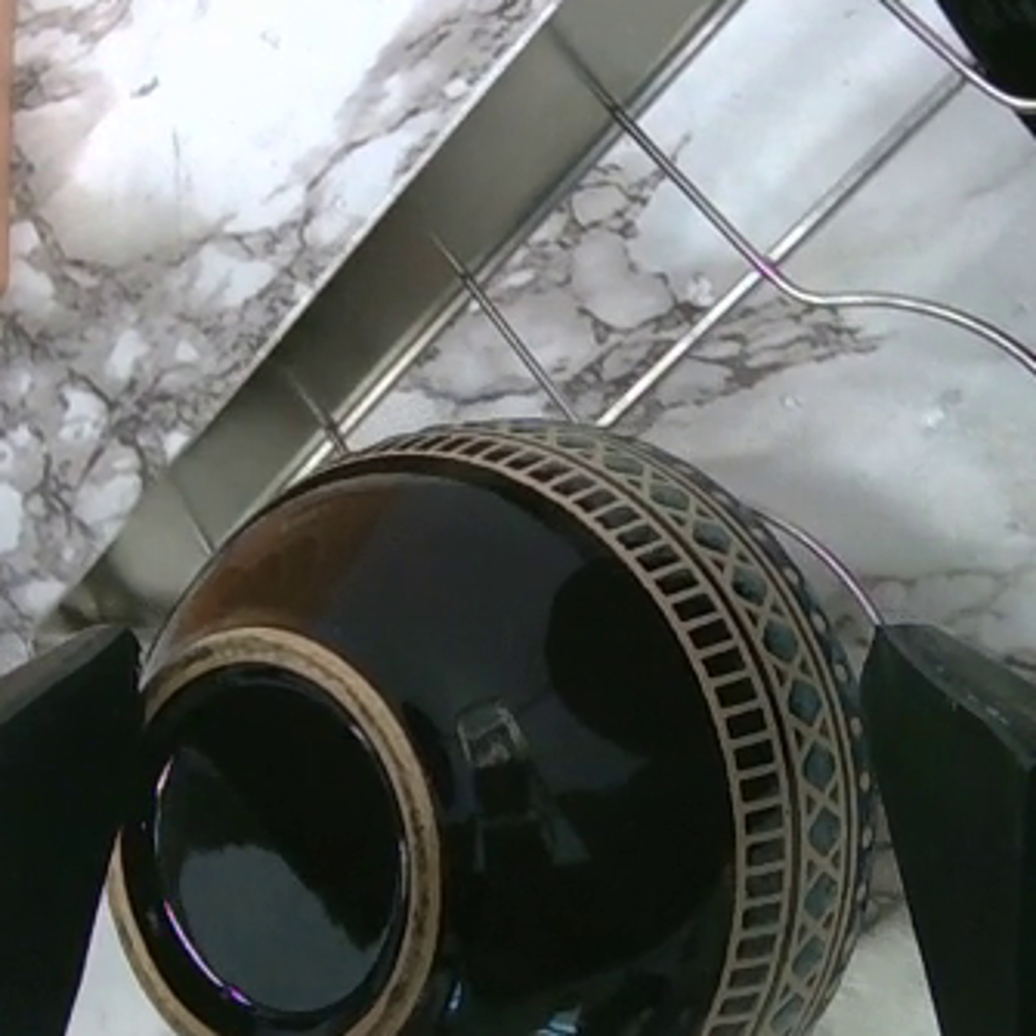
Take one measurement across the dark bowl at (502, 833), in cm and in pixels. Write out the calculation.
Real size ≈ 9.1 cm
Opposite edges: (150, 748), (867, 865)
Size in pixels = √((867 − 150)² + (865 − 748)²) = 726 px
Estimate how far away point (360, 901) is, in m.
0.137
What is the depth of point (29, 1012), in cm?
11.5
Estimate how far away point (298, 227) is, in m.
0.295
